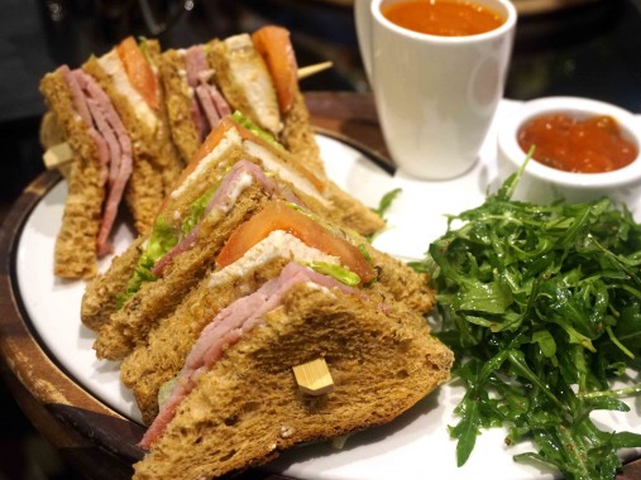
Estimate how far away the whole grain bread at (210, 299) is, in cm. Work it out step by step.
Edge pixels: (120, 374), (404, 263)
Actual size: about 11.4 cm
Size in pixels = sqrt((404 - 120)^2 + (374 - 263)^2) = 305 px
Focal length: about 900 px
Distance from the camera = focal length * actual size / size in pixels = 900 * 11.4 / 305 = 33.6 cm
